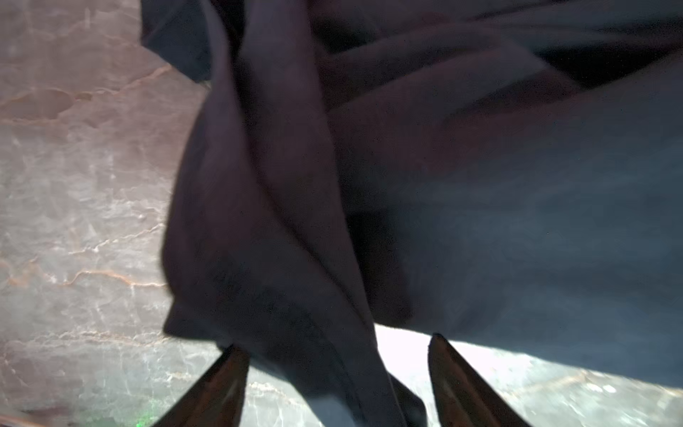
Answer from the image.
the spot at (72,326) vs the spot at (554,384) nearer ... the spot at (554,384)
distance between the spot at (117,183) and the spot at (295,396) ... 16.9 centimetres
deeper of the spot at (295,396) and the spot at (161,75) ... the spot at (295,396)
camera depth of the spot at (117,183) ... 14.8 centimetres
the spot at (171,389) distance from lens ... 16.6 centimetres
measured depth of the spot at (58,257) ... 15.9 centimetres
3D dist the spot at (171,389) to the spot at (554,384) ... 24.6 centimetres
